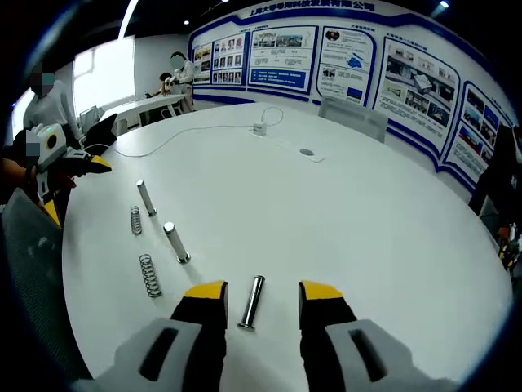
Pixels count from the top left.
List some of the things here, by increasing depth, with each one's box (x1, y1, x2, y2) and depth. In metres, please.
1. metal pin: [237, 275, 265, 330], 0.125 m
2. metal spring: [139, 254, 161, 298], 0.140 m
3. metal pin: [163, 222, 191, 264], 0.140 m
4. metal spring: [130, 206, 142, 235], 0.196 m
5. metal pin: [136, 180, 157, 216], 0.199 m
6. white power adapter: [252, 122, 267, 136], 0.481 m
7. gray chair: [319, 96, 387, 143], 0.788 m

